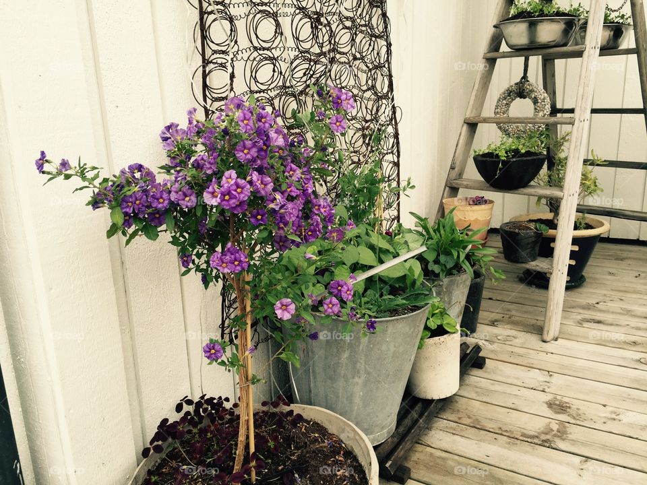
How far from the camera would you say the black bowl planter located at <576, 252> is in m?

~3.30 meters

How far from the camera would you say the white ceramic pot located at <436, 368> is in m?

~2.55 meters

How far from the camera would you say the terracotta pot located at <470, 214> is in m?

~3.30 meters

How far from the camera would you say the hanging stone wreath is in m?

~3.25 meters

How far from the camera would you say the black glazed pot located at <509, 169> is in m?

~3.02 meters

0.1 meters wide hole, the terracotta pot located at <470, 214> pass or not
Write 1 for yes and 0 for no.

0

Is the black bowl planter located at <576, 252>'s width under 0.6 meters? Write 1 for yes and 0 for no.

1

